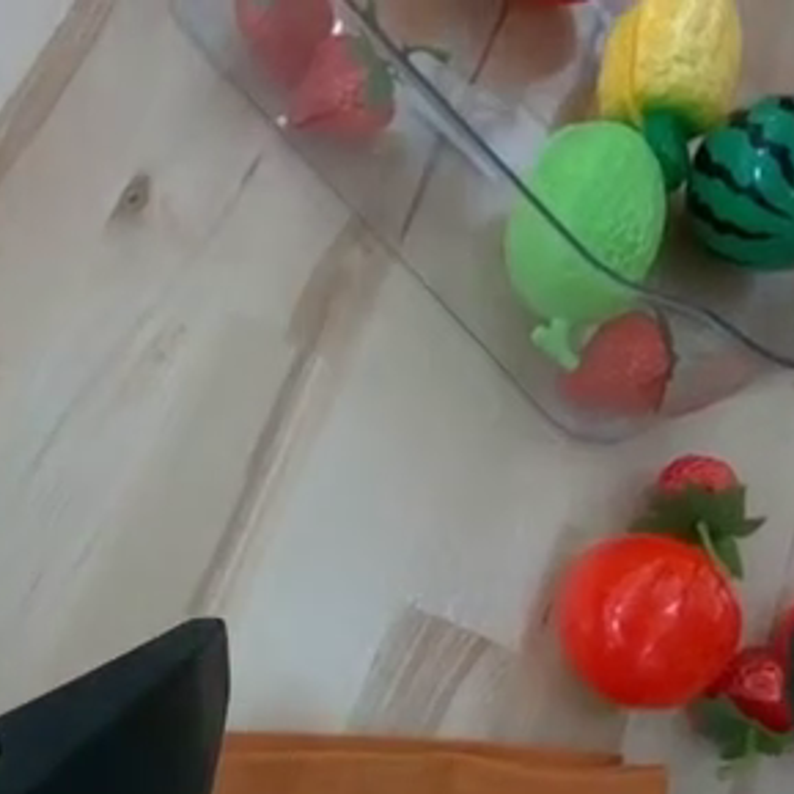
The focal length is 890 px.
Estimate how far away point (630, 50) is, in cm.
30.4
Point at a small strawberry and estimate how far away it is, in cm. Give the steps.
Pixel: (616, 383)
Edges: (575, 364), (671, 364)
Apparent size = 671 - 575 = 96 px
Real size ≈ 3.1 cm
Distance = focal length * real size / apparent size = 890 * 3.1 / 96 = 28.7 cm
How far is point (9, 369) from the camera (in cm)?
26.4
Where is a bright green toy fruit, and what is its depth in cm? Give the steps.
Pixel: (597, 174)
Edges: (516, 207), (647, 272)
Apparent size = sqrt((647 - 516)^2 + (272 - 207)^2) = 146 px
Real size ≈ 4.8 cm
Distance = focal length * real size / apparent size = 890 * 4.8 / 146 = 29.3 cm
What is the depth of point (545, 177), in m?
0.285
